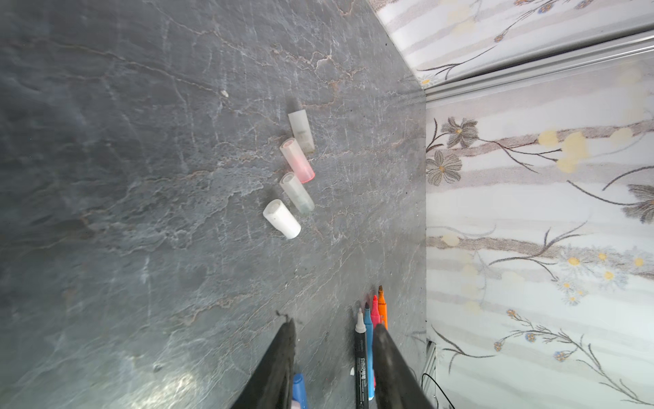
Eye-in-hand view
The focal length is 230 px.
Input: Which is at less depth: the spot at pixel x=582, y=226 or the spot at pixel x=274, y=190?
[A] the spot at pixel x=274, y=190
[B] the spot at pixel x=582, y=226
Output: [A] the spot at pixel x=274, y=190
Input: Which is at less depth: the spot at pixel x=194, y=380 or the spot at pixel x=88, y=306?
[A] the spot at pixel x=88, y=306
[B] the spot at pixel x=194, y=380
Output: [A] the spot at pixel x=88, y=306
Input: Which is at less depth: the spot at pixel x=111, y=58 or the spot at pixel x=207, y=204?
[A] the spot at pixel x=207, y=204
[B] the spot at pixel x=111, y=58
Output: [B] the spot at pixel x=111, y=58
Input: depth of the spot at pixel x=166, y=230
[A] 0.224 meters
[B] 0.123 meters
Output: [B] 0.123 meters
